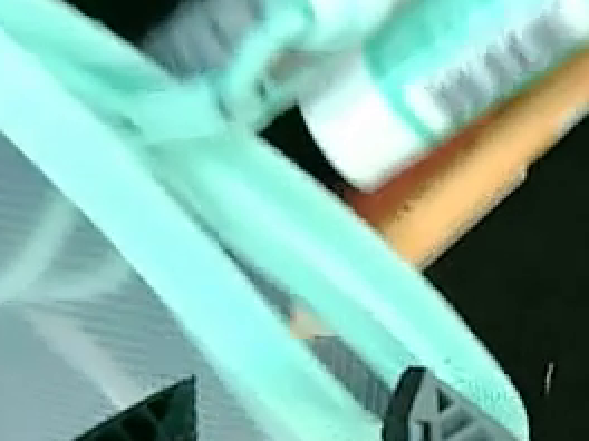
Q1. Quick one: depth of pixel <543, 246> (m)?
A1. 0.190 m

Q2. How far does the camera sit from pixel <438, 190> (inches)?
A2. 6.7 in

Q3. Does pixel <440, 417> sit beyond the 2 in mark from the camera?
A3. yep

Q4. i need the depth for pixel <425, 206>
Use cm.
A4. 17.1 cm

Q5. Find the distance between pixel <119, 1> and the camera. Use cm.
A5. 16.4 cm

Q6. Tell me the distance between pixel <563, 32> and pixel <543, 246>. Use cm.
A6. 6.2 cm

